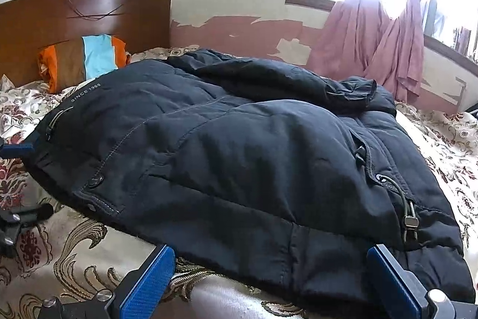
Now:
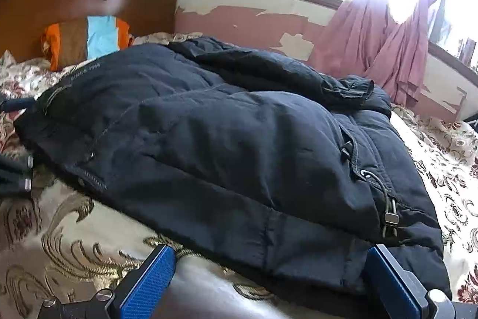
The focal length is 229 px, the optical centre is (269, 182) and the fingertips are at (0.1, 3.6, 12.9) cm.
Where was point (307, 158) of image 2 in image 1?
[323, 167]
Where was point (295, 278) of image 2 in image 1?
[323, 294]
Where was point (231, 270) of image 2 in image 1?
[257, 288]
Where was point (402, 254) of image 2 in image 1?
[424, 257]
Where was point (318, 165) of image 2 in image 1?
[335, 174]
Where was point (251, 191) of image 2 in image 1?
[270, 206]
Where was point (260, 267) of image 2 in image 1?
[287, 286]
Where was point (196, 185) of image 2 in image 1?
[213, 204]
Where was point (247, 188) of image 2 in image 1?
[266, 204]
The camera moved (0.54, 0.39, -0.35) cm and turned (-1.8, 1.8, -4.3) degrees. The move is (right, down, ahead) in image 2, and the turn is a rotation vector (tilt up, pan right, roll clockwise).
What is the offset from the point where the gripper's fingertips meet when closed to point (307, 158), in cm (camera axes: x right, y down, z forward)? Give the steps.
In image 1: (323, 167)
Lens distortion: small
With the camera's turn undone = (323, 167) rotated by (1.8, -1.8, 4.3) degrees = (317, 164)
Disparity in x = 317 - 307 = 10 px
Pixels from centre = 317 - 269 = 48 px
Depth = (focal length * move right - pixels from centre * move ahead) / disparity = (229 * 0.54 - 48 * (-0.35)) / 10 = (123.66 - (-16.8)) / 10 = 140.46 / 10 = 14.0 cm
Right of the camera = (x - centre x) * depth / focal length = (307 - 269) * 14.0 / 229 = 2.3 cm
Down from the camera = (y - centre y) * depth / focal length = (158 - 182) * 14.0 / 229 = -1.5 cm
Offset = (right, down, depth) - fingertips = (2.3, -1.5, 14.0) - (0.1, 3.6, 12.9) = (2.2, -5.1, 1.1) cm
Between the fingers? no
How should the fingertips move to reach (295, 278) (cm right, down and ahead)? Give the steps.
In image 1: (323, 294)
Lens distortion: large, but it mostly cancels out here
With the camera's turn undone = (323, 294) rotated by (1.8, -1.8, 4.3) degrees = (307, 288)
Disparity in x = 307 - 295 = 12 px
Pixels from centre = 307 - 269 = 38 px
Depth = (focal length * move right - pixels from centre * move ahead) / disparity = (229 * 0.54 - 38 * (-0.35)) / 12 = (123.66 - (-13.3)) / 12 = 136.96 / 12 = 11.4 cm
Right of the camera: about 1.4 cm
Down from the camera: about 5.2 cm
Offset = (right, down, depth) - fingertips = (1.4, 5.2, 11.4) - (0.1, 3.6, 12.9) = (1.3, 1.6, -1.5) cm
Between the fingers? maybe
